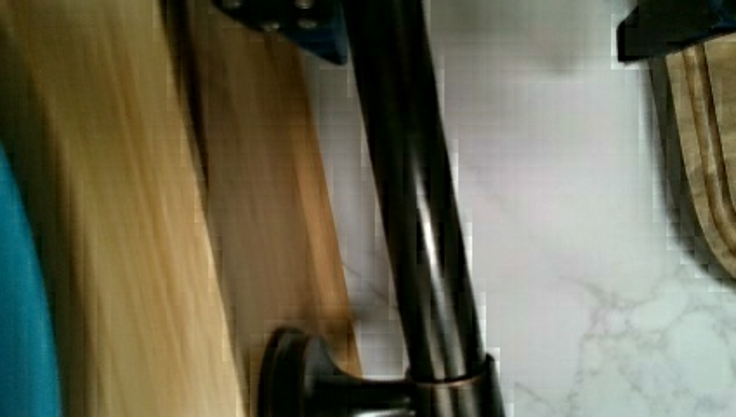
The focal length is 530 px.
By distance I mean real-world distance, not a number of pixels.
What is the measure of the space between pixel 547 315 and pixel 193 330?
16.6 cm

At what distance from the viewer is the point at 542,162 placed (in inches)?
8.80

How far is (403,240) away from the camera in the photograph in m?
0.142

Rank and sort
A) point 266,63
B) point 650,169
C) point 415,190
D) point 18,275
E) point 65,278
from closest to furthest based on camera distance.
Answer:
point 18,275 → point 65,278 → point 415,190 → point 266,63 → point 650,169

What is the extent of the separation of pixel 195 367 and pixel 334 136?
0.141 meters

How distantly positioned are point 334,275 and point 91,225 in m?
0.128

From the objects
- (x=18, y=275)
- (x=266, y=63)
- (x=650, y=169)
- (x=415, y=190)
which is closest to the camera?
(x=18, y=275)

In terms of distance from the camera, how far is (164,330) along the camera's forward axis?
105 millimetres

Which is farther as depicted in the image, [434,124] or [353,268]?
[353,268]

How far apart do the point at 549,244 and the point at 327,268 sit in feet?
0.308

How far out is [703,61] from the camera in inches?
7.86

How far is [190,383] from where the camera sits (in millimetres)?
106

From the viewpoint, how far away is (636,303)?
0.223 metres

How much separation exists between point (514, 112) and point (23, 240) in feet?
0.604

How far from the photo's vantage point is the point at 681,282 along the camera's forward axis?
22.0 centimetres

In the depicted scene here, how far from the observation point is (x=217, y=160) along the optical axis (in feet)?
0.440

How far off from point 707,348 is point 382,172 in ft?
0.560

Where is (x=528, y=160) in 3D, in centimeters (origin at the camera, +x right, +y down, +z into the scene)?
(6.4, -1.7, 22.4)

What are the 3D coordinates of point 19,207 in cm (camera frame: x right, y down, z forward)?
(-5.6, 0.1, 8.4)

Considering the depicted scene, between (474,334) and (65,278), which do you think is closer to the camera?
(65,278)

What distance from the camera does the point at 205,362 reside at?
0.105 m

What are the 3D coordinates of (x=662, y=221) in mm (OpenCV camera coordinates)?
(116, 8, 219)

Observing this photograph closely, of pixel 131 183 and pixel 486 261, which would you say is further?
pixel 486 261
